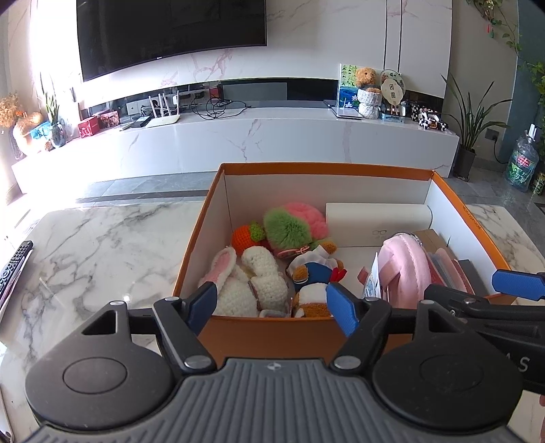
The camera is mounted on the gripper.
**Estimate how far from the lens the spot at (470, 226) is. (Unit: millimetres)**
226 mm

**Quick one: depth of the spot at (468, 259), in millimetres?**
224 mm

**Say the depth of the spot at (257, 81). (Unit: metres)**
1.366 m

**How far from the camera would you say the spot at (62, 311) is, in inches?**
10.0 in

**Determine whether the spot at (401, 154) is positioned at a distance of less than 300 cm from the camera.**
yes

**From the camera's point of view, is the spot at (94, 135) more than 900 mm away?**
yes

